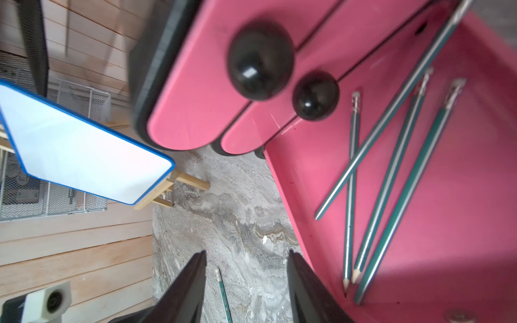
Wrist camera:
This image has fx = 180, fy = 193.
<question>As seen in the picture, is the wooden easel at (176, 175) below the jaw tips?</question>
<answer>no</answer>
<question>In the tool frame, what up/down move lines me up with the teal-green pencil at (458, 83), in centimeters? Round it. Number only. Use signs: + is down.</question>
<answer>-8</answer>
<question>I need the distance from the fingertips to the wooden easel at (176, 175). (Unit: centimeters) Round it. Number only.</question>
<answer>26</answer>
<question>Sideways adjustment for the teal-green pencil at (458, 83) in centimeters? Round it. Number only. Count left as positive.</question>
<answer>-15</answer>
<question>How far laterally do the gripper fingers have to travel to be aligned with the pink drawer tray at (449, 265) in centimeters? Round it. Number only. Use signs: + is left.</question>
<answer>-15</answer>
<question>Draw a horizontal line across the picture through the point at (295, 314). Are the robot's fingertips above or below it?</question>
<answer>above</answer>
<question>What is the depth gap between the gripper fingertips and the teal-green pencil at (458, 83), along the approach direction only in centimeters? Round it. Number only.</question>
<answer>7</answer>
